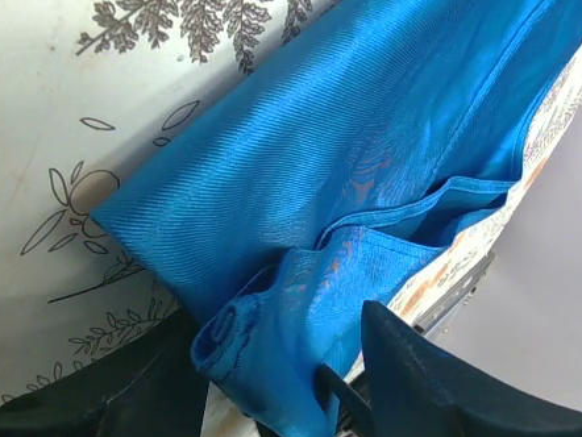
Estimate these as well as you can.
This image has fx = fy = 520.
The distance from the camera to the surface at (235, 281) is 13.0 cm.
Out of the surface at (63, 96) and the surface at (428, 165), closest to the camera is the surface at (63, 96).
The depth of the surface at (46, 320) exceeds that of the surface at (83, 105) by 2.1 cm.
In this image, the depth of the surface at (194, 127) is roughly 10.3 cm.
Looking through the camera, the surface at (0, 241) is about 8.5 cm away.
